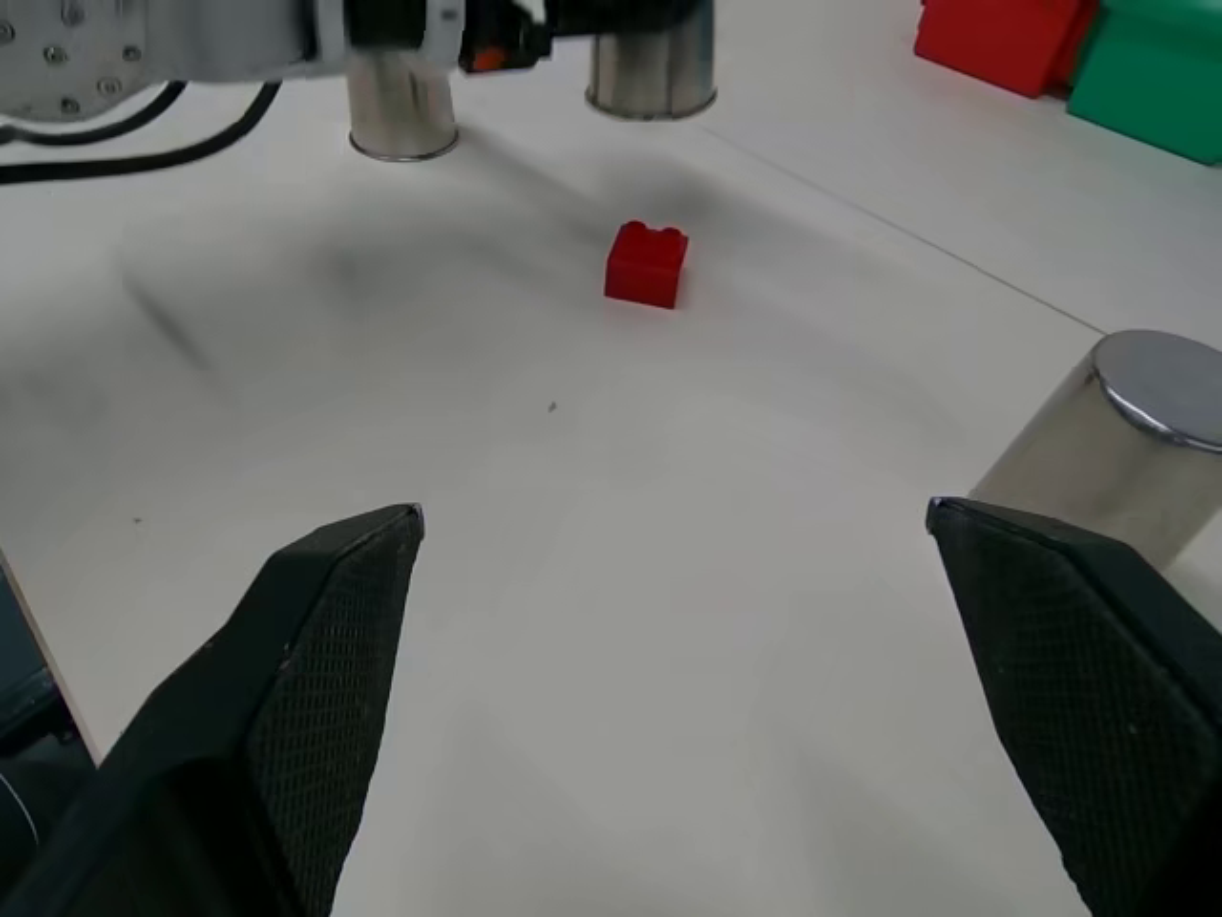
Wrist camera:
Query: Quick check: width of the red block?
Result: That'd be about 1.2 inches.
